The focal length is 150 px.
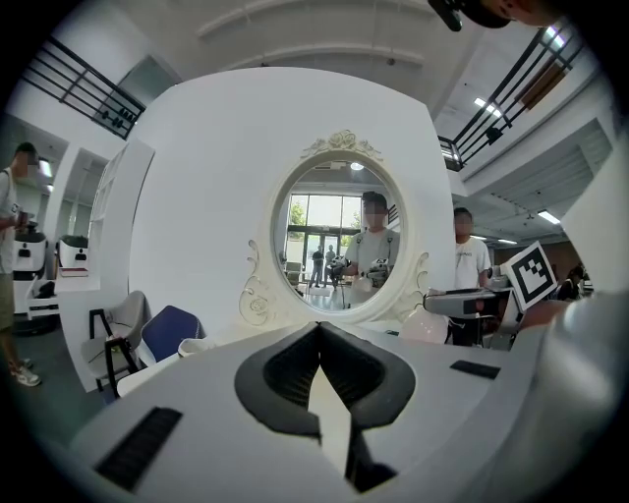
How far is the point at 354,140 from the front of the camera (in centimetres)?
45.4

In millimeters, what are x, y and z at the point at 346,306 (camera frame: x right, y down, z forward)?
(105, 187, 474)

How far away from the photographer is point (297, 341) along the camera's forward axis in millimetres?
77

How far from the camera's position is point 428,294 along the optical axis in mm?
182

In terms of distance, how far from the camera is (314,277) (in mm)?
502

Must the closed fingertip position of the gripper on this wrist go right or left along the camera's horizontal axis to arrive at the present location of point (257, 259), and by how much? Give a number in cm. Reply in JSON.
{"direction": "left", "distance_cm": 20.3}

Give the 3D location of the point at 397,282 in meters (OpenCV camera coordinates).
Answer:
(0.258, 0.100, 0.424)

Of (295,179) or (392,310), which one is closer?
(392,310)

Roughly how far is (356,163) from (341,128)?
0.164m

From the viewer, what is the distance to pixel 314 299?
491mm

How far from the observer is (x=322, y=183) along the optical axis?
520 mm

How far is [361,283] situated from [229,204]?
22.46 inches

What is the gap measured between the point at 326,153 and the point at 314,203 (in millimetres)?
195

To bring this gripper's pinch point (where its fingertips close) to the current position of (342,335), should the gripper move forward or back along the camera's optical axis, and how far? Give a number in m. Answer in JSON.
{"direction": "back", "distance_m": 0.029}

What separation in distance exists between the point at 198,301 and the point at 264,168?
62.7 cm

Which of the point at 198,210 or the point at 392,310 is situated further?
the point at 198,210

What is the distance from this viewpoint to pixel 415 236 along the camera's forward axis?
42.4 cm

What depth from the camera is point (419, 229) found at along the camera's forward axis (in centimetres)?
44.3

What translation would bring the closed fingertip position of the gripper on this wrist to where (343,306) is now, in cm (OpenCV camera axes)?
(8.8, 13.4, 36.6)

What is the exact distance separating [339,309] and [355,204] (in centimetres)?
36.9

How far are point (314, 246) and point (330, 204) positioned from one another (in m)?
0.160

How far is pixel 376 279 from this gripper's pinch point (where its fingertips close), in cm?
40.6

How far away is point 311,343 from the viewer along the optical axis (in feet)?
0.295

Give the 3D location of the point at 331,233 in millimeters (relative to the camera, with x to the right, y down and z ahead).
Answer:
(58, -60, 510)
